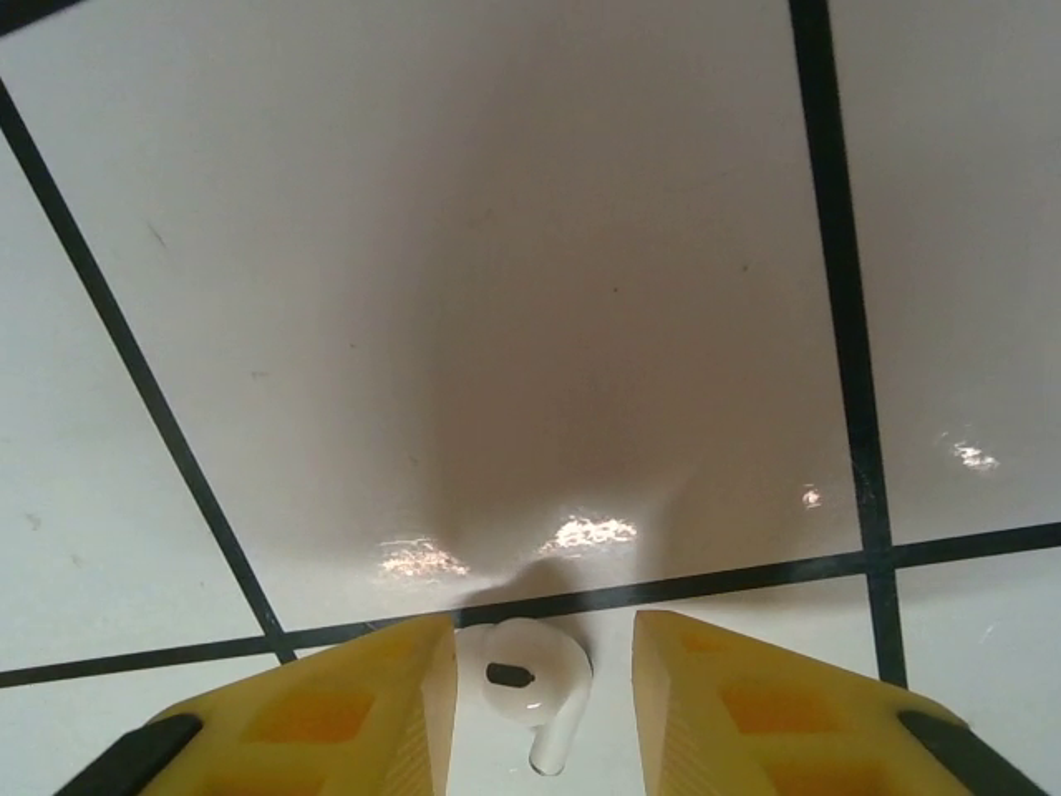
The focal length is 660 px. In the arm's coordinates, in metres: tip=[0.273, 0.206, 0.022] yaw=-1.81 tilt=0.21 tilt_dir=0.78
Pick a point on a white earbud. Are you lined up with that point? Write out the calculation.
White earbud: at (536, 672)
Going straight down, the gripper lands at: (556, 597)
Error right in the picture: about -0.002 m
Error up in the picture: about -0.010 m
Picture right, in the arm's axes = (cos(yaw), sin(yaw)) = (cos(-1.81), sin(-1.81)) = (-0.237, -0.972)
Picture up, in the arm's axes = (-sin(yaw), cos(yaw)) = (0.972, -0.237)
Move = error right * picture right + error up * picture up = -0.002 * (-0.237, -0.972) + (-0.010) * (0.972, -0.237) = (-0.009, 0.004) m
Goal = tip + move = (0.273, 0.206) + (-0.009, 0.004) = (0.264, 0.210) m
Length of the move = sqrt((-0.009)^2 + 0.004^2) = 0.010 m
Lined up (within 0.02 m)? 0.010 < 0.02, so yes
